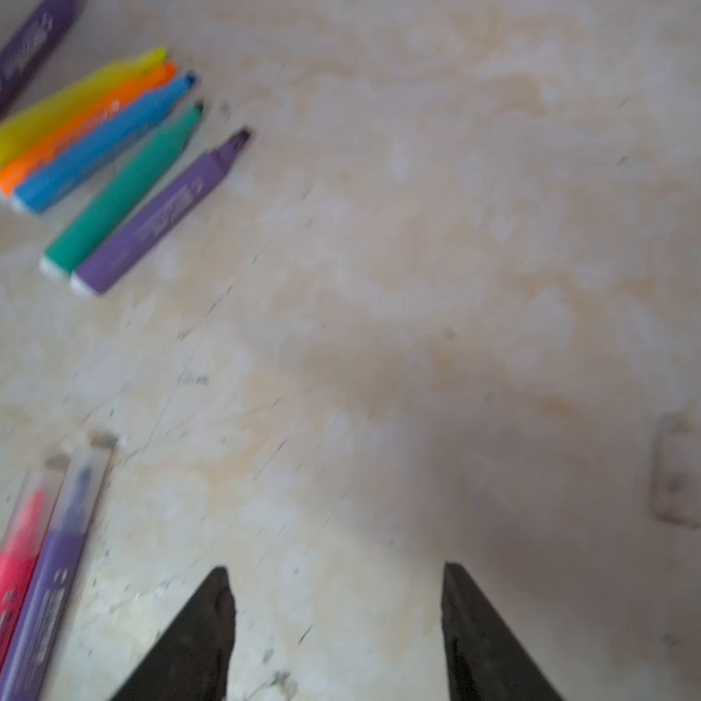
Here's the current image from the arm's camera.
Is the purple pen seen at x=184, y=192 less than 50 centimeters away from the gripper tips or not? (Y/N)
Y
